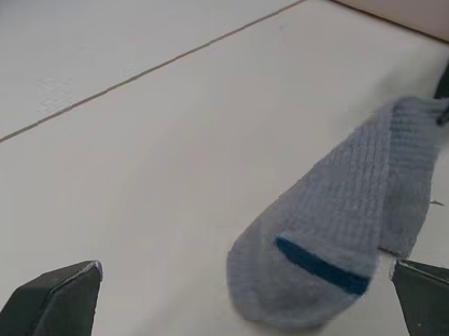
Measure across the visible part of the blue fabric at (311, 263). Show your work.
Real size ≈ 3.9 cm
Edges: (278, 247), (366, 289)
Size in the image = √((366 − 278)² + (289 − 247)²) = 98 px
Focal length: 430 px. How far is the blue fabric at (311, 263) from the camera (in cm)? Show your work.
Depth = focal length × real size / size in the image = 430 × 3.9 / 98 = 17.1 cm
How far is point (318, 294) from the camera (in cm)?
17.4
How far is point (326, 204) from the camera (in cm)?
17.7
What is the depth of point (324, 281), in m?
0.171
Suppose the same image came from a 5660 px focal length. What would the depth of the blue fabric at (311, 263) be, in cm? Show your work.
Depth = focal length × real size / size in the image = 5660 × 3.9 / 98 = 225.2 cm
